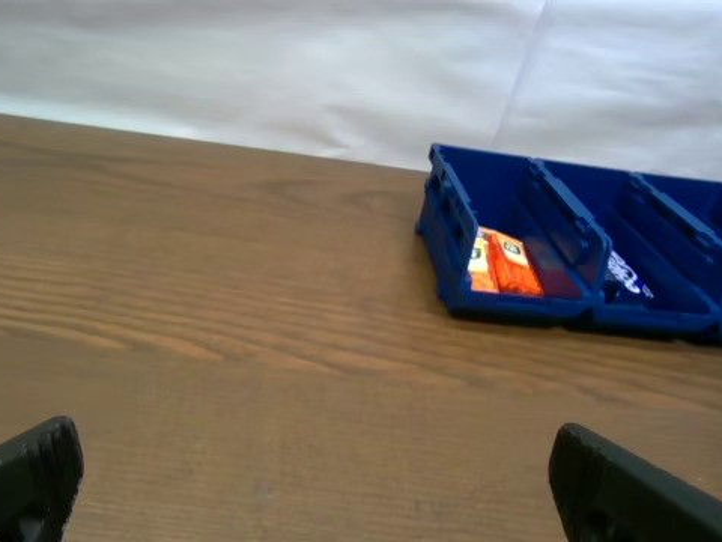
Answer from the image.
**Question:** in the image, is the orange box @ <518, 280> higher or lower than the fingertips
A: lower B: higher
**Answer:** B

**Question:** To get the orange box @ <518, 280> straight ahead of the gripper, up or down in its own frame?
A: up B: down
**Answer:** B

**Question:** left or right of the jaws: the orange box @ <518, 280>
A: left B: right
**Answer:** B

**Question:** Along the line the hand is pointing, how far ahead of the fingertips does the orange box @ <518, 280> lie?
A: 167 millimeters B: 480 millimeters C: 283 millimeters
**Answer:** C

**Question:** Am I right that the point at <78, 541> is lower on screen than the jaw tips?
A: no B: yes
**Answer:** B

